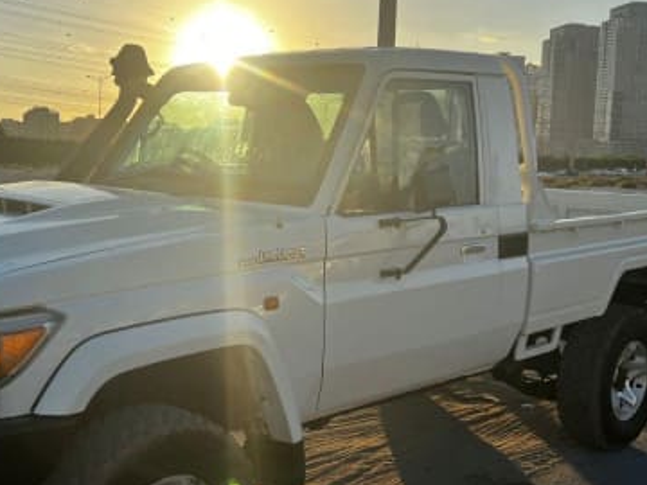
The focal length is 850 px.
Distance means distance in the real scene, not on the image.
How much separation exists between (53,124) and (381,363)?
5651cm

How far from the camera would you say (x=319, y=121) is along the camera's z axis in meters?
3.76

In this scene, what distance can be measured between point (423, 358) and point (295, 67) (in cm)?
147

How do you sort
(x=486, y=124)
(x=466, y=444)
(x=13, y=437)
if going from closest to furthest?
(x=13, y=437) < (x=486, y=124) < (x=466, y=444)

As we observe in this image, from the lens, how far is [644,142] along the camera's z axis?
76.5m

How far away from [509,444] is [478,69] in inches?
90.9

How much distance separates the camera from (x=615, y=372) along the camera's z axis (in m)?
5.11

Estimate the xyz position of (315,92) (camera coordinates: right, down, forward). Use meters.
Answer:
(-0.04, -0.67, 3.85)

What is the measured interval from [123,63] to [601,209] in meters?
3.92

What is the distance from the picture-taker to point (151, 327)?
2.75 metres

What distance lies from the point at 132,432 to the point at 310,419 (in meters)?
1.02

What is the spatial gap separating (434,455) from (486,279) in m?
1.35

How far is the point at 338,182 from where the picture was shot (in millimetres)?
3477

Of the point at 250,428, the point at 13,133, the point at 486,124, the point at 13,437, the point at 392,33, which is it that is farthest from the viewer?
the point at 13,133

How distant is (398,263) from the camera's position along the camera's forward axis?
3.69m

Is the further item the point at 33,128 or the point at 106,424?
the point at 33,128

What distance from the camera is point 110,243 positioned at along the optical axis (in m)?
2.85

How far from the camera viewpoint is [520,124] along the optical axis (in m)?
4.50

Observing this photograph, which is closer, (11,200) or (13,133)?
(11,200)

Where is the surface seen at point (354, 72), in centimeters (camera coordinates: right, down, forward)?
(13, -74, 379)

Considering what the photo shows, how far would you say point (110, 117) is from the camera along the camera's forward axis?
4580 millimetres

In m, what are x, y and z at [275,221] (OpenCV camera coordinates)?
(-0.18, -0.08, 3.22)

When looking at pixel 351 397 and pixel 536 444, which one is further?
pixel 536 444
